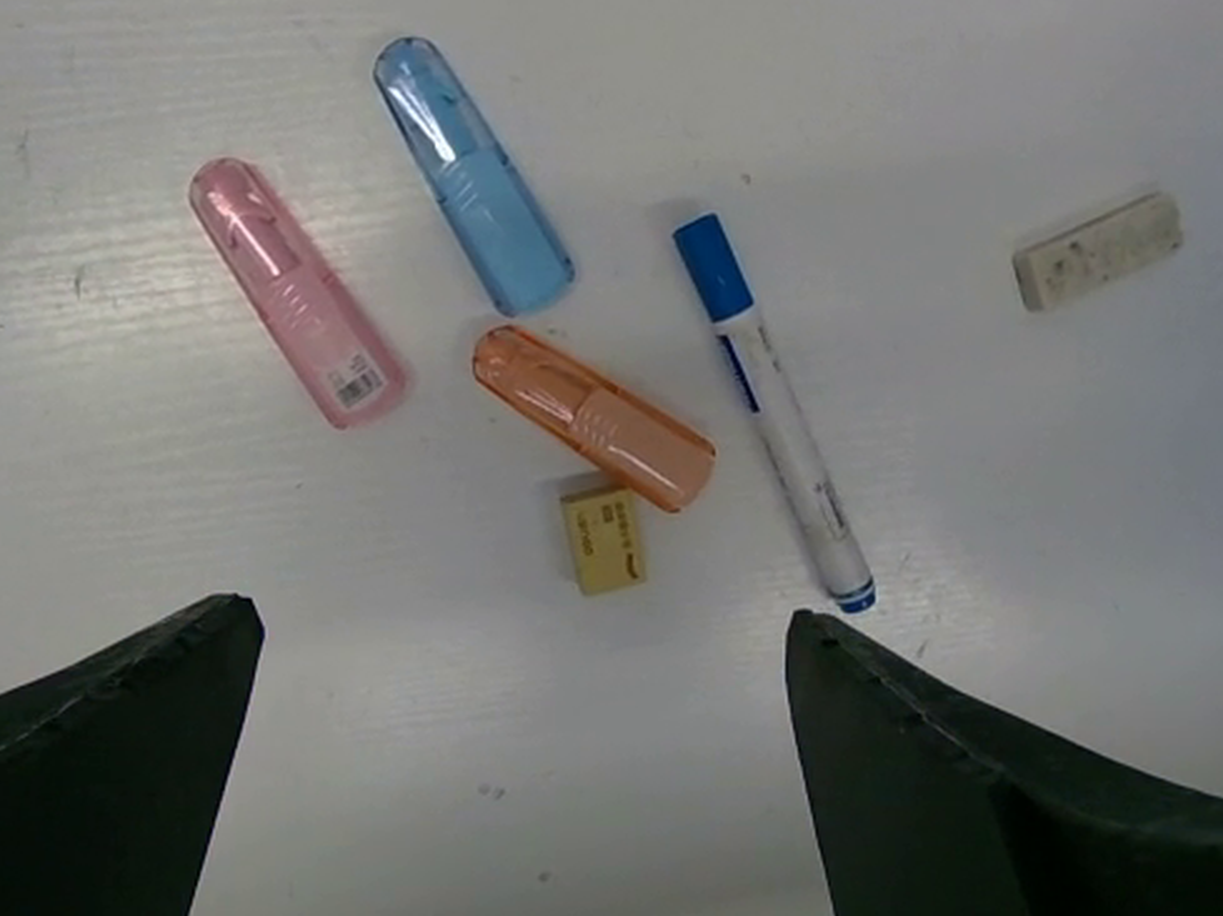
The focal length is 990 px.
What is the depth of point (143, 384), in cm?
29.6
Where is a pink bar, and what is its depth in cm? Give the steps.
Position in the image: (296, 291)
Opposite edges: (213, 164), (379, 413)
Size in pixels = sqrt((379 - 213)^2 + (413 - 164)^2) = 299 px
Actual size: about 8.5 cm
Distance from the camera = focal length * actual size / size in pixels = 990 * 8.5 / 299 = 28.1 cm
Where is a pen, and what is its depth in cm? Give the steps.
Position in the image: (774, 441)
Opposite edges: (693, 222), (860, 610)
Size in pixels = sqrt((860 - 693)^2 + (610 - 222)^2) = 422 px
Actual size: about 14.2 cm
Distance from the camera = focal length * actual size / size in pixels = 990 * 14.2 / 422 = 33.3 cm
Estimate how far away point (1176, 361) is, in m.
0.347
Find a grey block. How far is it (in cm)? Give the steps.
Position in the image: (1096, 249)
Opposite edges: (1019, 286), (1179, 216)
Size in pixels = sqrt((1179 - 1019)^2 + (286 - 216)^2) = 175 px
Actual size: about 6.0 cm
Distance from the camera = focal length * actual size / size in pixels = 990 * 6.0 / 175 = 33.9 cm
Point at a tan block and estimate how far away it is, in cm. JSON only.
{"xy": [606, 534], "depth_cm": 31.9}
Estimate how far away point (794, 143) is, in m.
0.309
